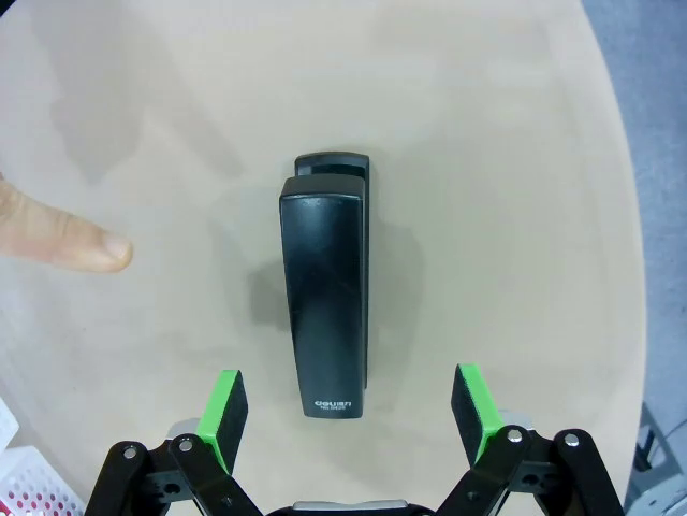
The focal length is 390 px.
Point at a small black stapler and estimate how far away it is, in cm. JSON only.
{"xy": [326, 296], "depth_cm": 13.7}
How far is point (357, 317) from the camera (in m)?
0.142
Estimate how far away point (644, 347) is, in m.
0.196
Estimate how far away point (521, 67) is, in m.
0.151
